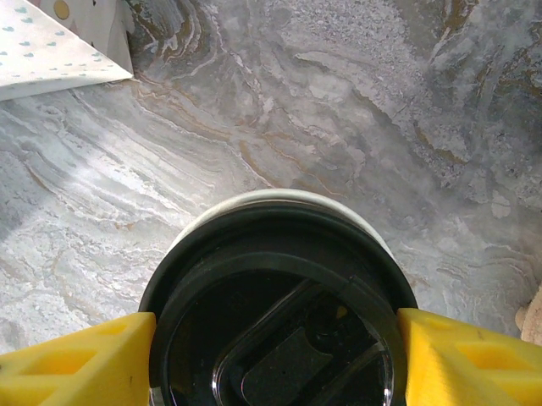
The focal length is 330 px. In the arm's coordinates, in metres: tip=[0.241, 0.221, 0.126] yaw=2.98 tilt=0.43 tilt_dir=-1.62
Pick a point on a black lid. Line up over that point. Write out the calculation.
Black lid: pixel (279, 313)
Where the gripper would land: (275, 328)
Gap right in the image: about 0.001 m
Gap up in the image: about 0.005 m
Image right, in the arm's axes = (cos(yaw), sin(yaw)) = (cos(2.98), sin(2.98)) = (-0.987, 0.161)
Image up, in the arm's axes = (-sin(yaw), cos(yaw)) = (-0.161, -0.987)
Move = gap right * image right + gap up * image up = 0.001 * (-0.987, 0.161) + 0.005 * (-0.161, -0.987) = (-0.002, -0.005) m
Target = tip + move = (0.241, 0.221) + (-0.002, -0.005) = (0.239, 0.216) m
Distance to move = sqrt((-0.002)^2 + (-0.005)^2) = 0.005 m
Lined up to begin with (within 0.02 m)? 0.005 < 0.02, so yes
